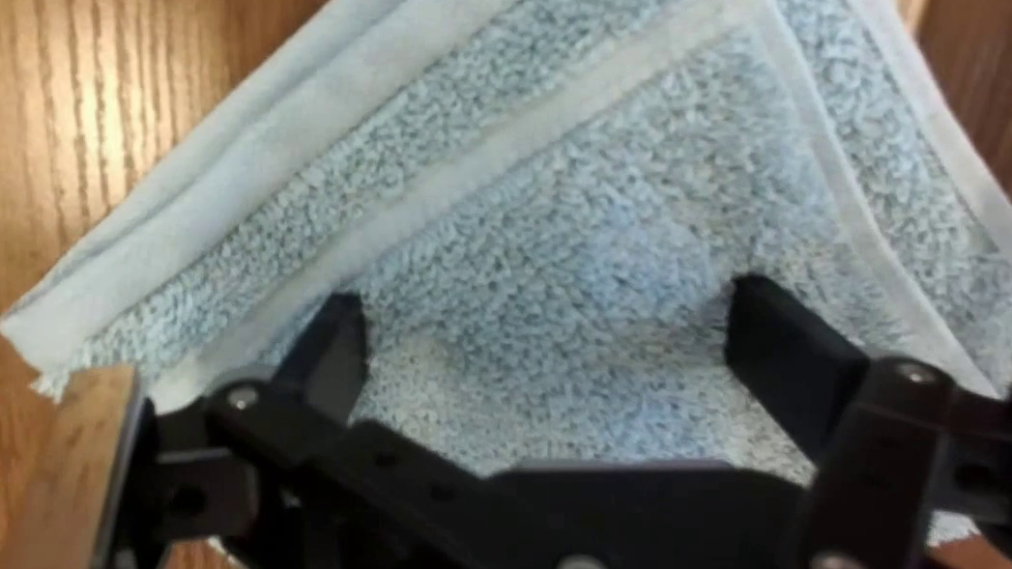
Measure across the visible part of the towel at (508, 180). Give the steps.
Real size ≈ 17.1 cm
Endpoints: (144, 180), (993, 180)
Apparent size = 993 - 144 = 849 px
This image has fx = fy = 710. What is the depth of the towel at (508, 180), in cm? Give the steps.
Depth = focal length × real size / apparent size = 710 × 17.1 / 849 = 14.3 cm
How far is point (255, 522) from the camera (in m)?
0.105
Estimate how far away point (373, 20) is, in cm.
13.5
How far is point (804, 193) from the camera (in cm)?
14.1
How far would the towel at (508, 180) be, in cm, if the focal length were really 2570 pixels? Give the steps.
Depth = focal length × real size / apparent size = 2570 × 17.1 / 849 = 51.8 cm
